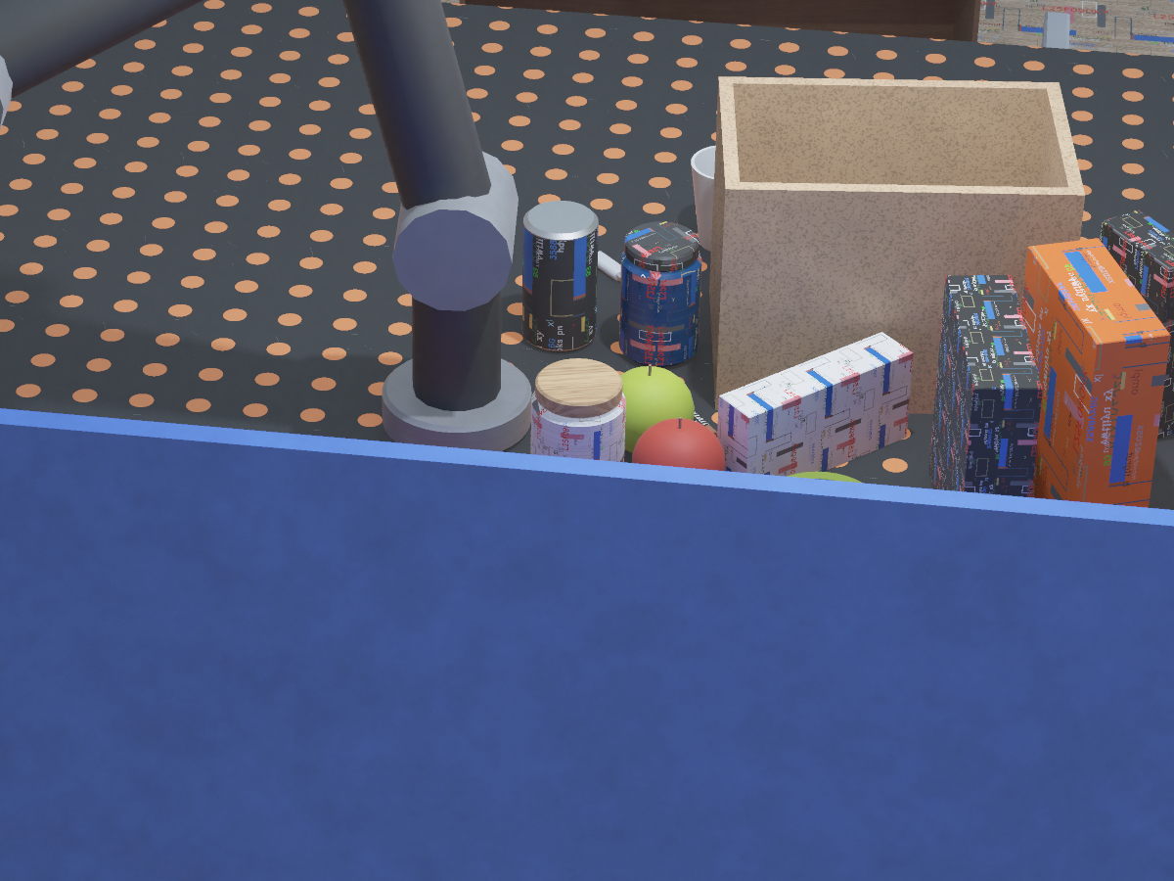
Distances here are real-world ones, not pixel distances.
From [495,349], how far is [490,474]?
1.475 ft

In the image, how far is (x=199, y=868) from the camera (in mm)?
2789

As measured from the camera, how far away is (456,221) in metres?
2.87

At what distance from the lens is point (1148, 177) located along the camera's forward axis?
342.4 centimetres

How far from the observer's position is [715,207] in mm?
3128

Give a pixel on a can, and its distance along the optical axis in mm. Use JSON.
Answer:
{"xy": [560, 276], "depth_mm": 3092}

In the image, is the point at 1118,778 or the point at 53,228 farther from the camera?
the point at 53,228

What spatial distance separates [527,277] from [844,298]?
0.29m

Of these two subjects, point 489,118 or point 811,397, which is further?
point 489,118

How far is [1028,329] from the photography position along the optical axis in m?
2.92

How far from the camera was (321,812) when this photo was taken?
274.1 cm

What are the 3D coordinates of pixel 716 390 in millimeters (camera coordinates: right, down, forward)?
(112, -44, 3055)

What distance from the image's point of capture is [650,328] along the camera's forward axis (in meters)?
3.09

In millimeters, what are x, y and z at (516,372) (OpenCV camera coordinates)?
(-61, -59, 3047)

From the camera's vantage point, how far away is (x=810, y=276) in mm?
2992

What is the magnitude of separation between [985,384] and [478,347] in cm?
45.7

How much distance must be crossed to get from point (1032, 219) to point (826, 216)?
0.567 feet

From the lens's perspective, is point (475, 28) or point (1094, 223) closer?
point (1094, 223)
